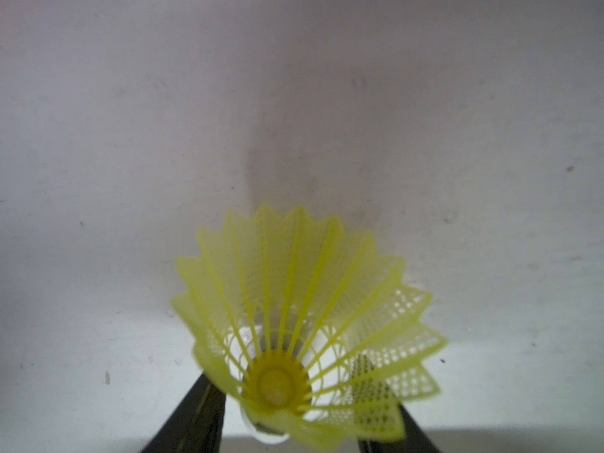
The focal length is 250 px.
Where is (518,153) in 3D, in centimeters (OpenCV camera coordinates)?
(6.4, -2.0, 8.1)

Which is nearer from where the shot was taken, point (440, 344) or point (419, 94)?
point (419, 94)

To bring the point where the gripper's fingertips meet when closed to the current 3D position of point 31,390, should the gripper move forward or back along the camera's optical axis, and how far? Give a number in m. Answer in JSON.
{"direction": "forward", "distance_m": 0.030}

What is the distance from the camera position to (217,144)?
8.5 centimetres

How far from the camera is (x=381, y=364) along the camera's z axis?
0.341 ft

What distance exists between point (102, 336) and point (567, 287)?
0.184 metres

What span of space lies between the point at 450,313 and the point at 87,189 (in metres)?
0.143

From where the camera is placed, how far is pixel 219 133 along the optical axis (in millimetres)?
83

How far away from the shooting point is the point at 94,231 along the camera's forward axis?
96 millimetres

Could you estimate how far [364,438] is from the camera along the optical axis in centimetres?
7.6

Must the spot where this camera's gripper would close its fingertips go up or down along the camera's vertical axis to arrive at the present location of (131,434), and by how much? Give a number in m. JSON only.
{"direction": "down", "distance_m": 0.054}

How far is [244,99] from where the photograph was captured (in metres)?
0.080

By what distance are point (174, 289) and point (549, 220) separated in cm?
13.4

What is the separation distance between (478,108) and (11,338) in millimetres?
217

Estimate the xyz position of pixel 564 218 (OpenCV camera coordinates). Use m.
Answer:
(0.081, -0.002, 0.085)

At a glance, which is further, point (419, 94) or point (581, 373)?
point (581, 373)

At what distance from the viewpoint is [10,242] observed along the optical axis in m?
0.100

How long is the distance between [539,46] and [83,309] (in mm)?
184

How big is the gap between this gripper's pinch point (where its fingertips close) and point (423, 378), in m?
0.057

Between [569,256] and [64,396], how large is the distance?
0.227 m

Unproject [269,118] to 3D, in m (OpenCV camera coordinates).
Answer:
(-0.011, -0.033, 0.082)

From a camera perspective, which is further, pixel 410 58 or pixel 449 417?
pixel 449 417

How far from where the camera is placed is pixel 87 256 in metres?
0.100

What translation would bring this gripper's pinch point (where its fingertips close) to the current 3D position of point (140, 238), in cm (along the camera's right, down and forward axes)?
(-5.8, -4.6, 0.1)

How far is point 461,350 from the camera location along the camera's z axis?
10.2cm
